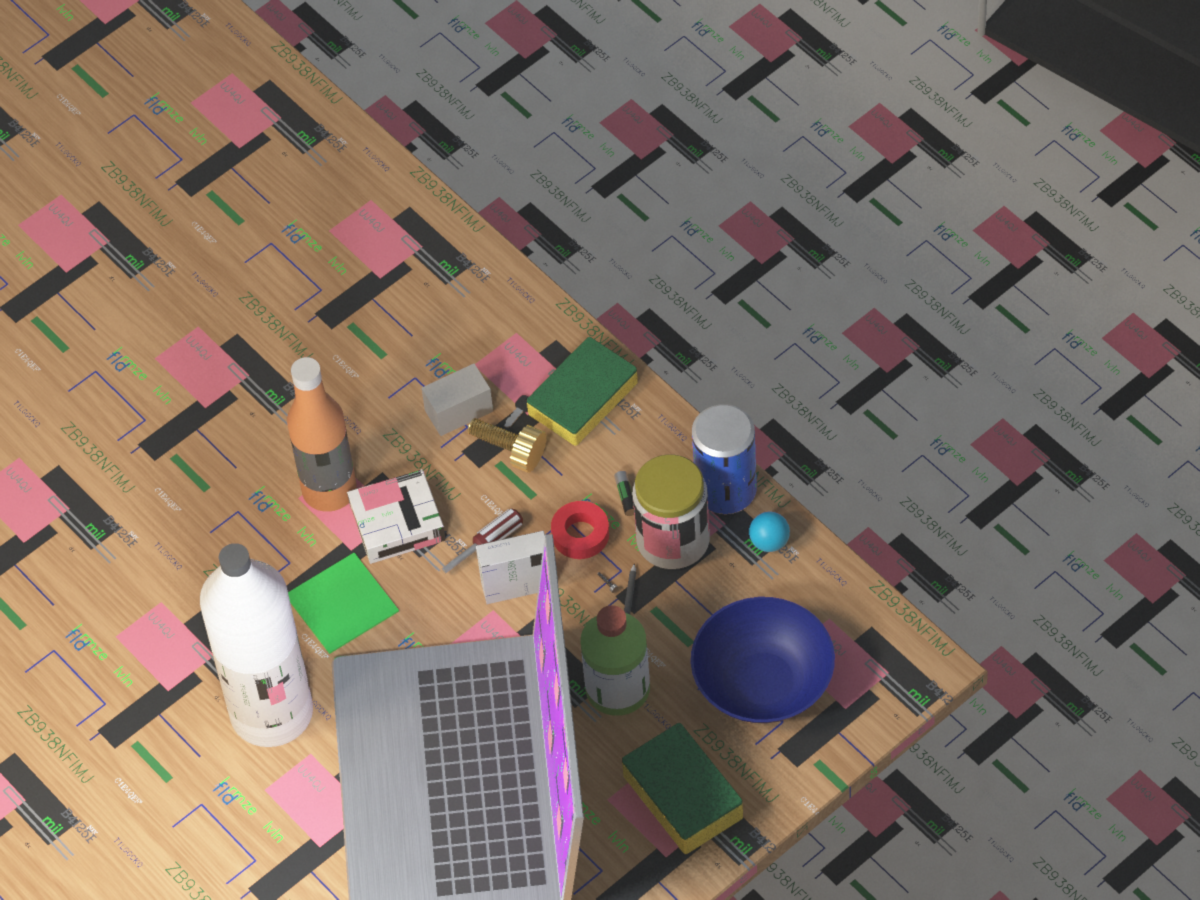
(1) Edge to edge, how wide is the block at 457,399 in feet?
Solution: About 0.2ft.
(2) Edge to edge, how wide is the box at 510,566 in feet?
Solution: About 0.2ft.
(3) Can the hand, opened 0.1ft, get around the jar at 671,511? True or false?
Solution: False.
